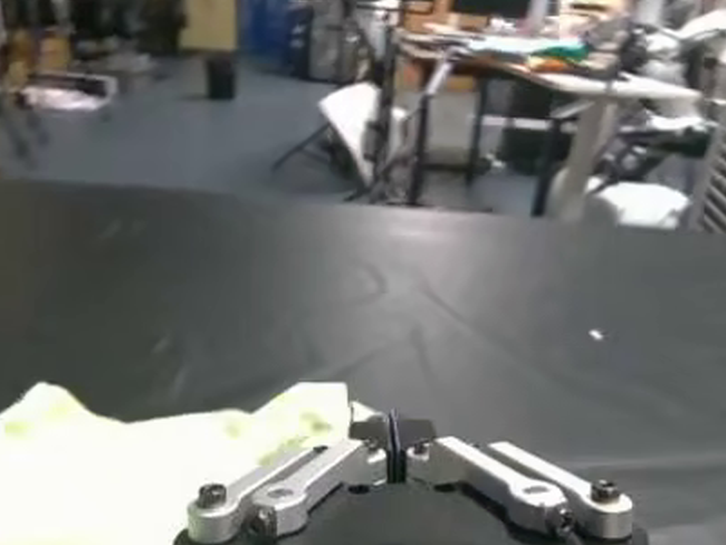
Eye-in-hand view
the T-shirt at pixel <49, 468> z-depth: 21.9 cm.
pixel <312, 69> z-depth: 607.9 cm.
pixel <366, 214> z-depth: 48.5 cm.
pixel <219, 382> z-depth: 27.9 cm.
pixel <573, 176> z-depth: 154.3 cm.
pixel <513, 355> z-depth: 31.9 cm.
